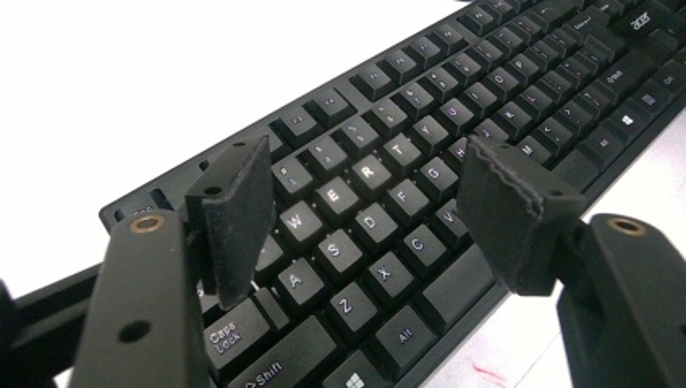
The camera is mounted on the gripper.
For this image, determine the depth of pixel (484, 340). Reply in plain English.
Looks like 0.144 metres.
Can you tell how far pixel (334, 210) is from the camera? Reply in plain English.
About 0.143 metres from the camera.
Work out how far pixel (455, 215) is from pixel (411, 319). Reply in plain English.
0.047 metres
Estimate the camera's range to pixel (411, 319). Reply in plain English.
0.128 metres or so.
